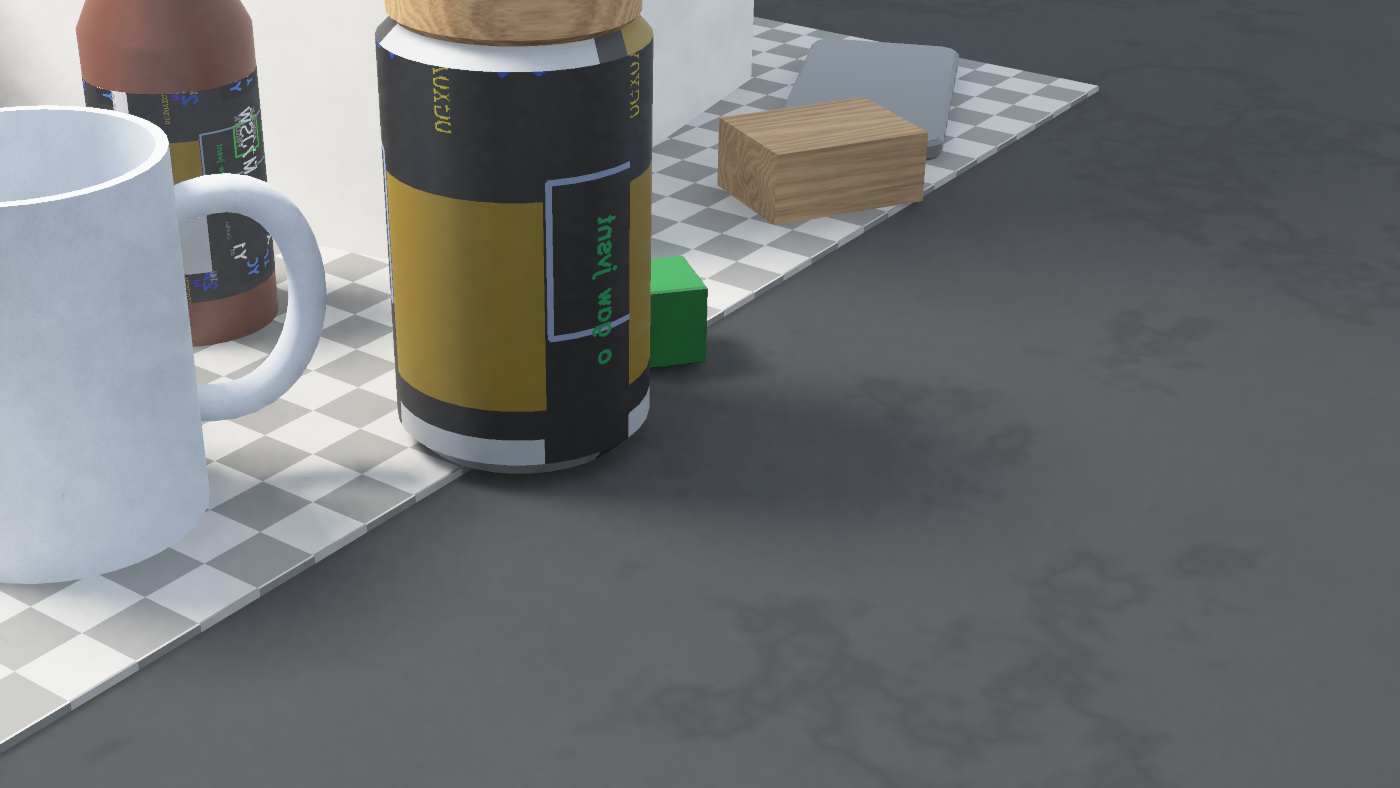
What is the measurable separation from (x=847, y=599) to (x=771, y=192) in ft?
0.817

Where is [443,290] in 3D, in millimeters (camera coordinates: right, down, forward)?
(-67, -27, 469)

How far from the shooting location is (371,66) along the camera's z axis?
598mm

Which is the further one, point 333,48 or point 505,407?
point 333,48

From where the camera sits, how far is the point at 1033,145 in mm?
760

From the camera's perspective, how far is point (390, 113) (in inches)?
18.10

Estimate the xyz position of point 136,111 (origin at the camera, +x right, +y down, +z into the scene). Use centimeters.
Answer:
(-16.6, -8.3, 52.7)

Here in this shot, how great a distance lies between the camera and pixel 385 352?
56.2 cm

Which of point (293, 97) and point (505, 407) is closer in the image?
point (505, 407)

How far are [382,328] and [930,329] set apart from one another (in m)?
0.179

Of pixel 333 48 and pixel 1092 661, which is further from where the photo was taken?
pixel 333 48

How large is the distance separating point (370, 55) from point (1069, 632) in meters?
0.307

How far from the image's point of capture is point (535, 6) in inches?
17.09

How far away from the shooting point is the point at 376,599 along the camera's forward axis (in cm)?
44.3

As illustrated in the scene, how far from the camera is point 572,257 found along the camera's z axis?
46.4 cm

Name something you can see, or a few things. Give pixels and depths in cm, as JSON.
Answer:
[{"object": "block", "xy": [821, 160], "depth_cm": 66.2}]

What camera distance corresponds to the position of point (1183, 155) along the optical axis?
0.753m

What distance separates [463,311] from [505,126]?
0.053m
